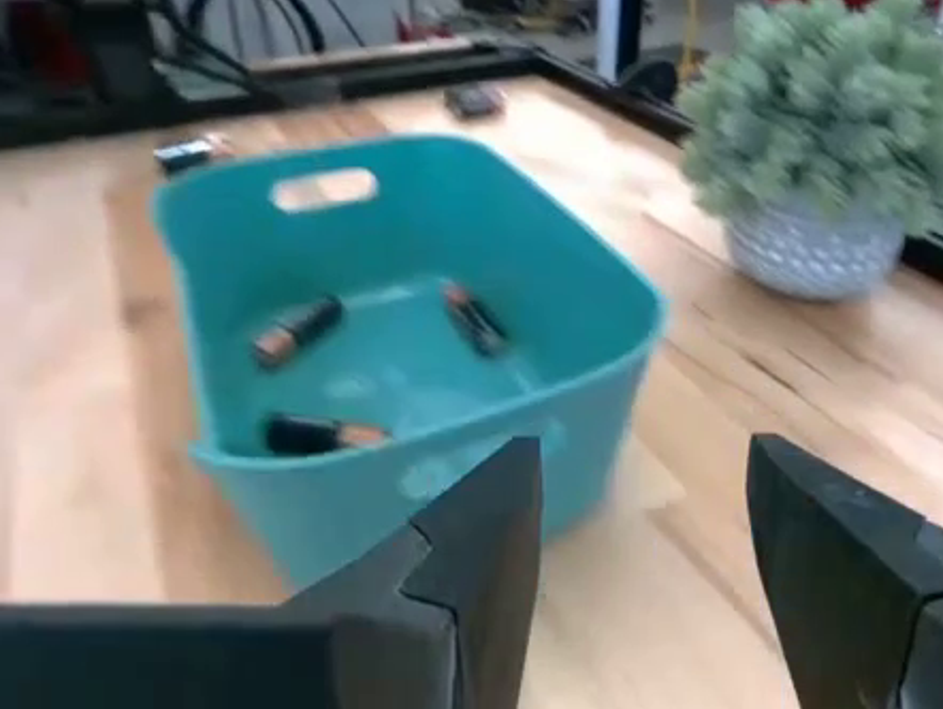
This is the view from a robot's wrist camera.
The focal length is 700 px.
Prompt: Is a small rightward camera yaw a good way to centre the Duracell battery at 299,325?
1. yes
2. no
Response: 2. no

Prompt: Tap the Duracell battery at 299,325 on its left side, camera view. Does the Duracell battery at 299,325 end up farther or closer, relative to the black-and-copper battery at 470,314?
1. farther
2. closer
Response: 2. closer

